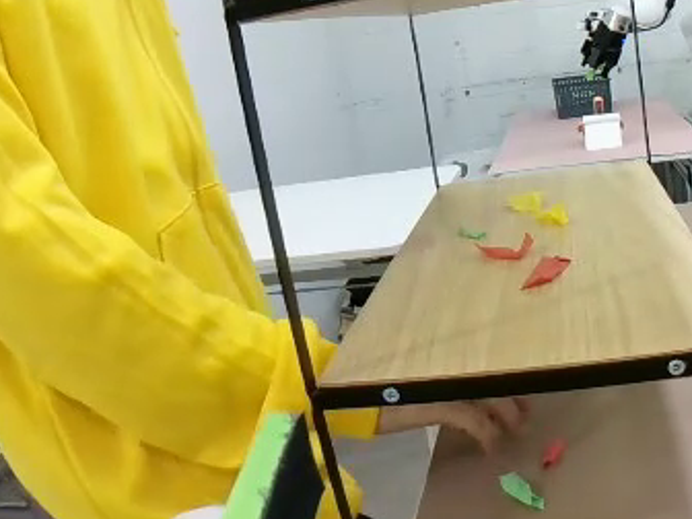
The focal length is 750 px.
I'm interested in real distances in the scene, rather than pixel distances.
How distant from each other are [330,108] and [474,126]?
2.434ft

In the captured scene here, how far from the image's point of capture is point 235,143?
7.821 feet

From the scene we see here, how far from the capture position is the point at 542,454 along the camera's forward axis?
1.717 feet

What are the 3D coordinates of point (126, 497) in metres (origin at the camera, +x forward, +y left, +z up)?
(0.466, 0.148, -0.157)

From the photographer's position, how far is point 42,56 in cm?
42.9

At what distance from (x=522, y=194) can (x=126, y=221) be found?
312 mm

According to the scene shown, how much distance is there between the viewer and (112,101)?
0.486 m

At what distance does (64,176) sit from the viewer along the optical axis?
452 mm

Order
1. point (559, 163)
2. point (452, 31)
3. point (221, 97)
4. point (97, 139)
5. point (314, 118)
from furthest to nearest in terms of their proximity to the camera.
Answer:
point (452, 31)
point (314, 118)
point (221, 97)
point (559, 163)
point (97, 139)

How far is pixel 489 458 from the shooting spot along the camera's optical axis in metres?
0.536

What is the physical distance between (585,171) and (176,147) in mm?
359

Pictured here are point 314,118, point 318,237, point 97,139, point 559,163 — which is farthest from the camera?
point 314,118

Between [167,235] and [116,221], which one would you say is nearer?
[116,221]

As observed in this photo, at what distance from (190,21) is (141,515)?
1928 mm

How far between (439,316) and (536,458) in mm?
195

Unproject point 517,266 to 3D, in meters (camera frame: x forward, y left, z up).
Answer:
(0.443, -0.103, -0.005)

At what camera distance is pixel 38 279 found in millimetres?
377

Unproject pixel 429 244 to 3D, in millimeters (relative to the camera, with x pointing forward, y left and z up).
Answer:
(519, -58, 11)

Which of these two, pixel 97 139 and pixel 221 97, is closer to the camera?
pixel 97 139

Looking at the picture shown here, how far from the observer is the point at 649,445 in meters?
0.497

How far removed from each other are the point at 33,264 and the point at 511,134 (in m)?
2.181

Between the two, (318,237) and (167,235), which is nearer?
(167,235)

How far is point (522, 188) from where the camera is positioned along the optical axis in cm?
62.1
